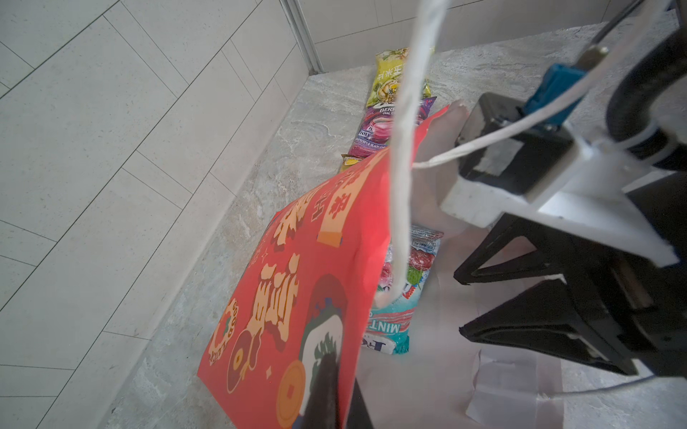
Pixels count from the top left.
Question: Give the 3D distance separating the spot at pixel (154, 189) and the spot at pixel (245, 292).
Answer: 39 centimeters or so.

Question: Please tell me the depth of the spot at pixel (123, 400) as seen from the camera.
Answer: That's 41 centimeters.

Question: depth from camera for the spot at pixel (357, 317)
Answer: Somewhere near 8 centimeters.

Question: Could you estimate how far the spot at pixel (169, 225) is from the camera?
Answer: 49 centimeters or so.

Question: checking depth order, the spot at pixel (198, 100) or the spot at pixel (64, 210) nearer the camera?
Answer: That's the spot at pixel (64, 210).

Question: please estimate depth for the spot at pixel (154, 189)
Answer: Its depth is about 46 centimeters.

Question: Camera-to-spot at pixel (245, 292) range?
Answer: It's roughly 20 centimeters from the lens.

